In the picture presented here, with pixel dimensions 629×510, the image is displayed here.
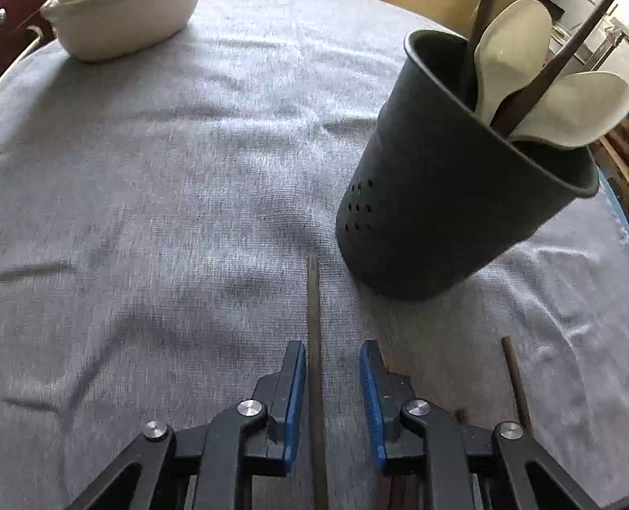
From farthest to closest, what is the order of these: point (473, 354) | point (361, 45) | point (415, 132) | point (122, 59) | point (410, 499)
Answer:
point (361, 45)
point (122, 59)
point (473, 354)
point (410, 499)
point (415, 132)

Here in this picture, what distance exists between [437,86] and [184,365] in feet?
0.437

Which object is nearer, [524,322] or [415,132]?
[415,132]

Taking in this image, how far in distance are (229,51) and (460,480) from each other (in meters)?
0.309

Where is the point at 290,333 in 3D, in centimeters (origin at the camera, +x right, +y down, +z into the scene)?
(-1.1, 3.4, 13.1)

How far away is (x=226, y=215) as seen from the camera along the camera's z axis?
15.1 cm

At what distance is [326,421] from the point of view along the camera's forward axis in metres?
0.116

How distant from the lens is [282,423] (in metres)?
0.072

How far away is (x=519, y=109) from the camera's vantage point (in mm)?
90

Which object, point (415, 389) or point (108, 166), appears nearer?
point (415, 389)

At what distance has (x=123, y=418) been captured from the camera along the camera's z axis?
0.100 metres

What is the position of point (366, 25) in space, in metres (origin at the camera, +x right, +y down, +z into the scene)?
(0.060, -0.290, 0.306)

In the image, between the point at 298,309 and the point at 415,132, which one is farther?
the point at 298,309

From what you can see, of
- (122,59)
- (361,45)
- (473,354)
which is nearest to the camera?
(473,354)

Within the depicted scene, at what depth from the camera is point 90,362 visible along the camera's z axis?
10.6 cm

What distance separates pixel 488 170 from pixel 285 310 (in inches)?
3.93

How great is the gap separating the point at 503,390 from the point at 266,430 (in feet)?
0.444

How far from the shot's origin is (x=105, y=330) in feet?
0.375

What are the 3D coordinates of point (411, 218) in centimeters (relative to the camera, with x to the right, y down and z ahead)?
(3.3, -1.2, 10.1)

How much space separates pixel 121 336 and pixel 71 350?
30 millimetres

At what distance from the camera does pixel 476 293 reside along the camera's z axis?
0.158 meters

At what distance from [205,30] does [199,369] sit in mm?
312

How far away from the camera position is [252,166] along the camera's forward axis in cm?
16.7
